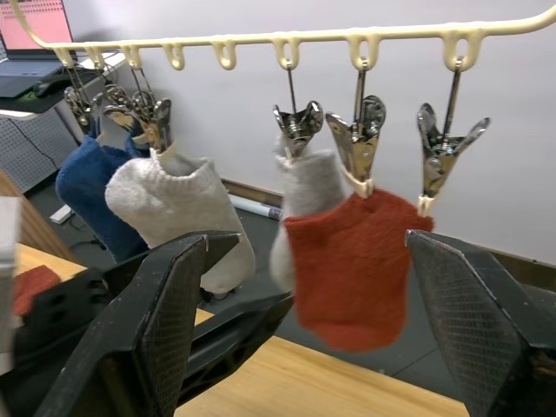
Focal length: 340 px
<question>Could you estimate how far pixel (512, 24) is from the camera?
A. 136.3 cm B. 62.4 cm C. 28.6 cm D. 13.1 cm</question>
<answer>D.</answer>
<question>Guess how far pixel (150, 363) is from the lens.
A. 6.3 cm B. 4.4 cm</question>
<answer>A.</answer>
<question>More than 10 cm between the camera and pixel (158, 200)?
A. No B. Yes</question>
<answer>B.</answer>
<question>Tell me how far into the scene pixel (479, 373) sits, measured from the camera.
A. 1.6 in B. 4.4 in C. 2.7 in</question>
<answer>C.</answer>
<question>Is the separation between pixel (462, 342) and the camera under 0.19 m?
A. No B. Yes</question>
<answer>B.</answer>
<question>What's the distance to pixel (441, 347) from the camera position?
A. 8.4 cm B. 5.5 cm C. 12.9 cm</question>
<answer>A.</answer>
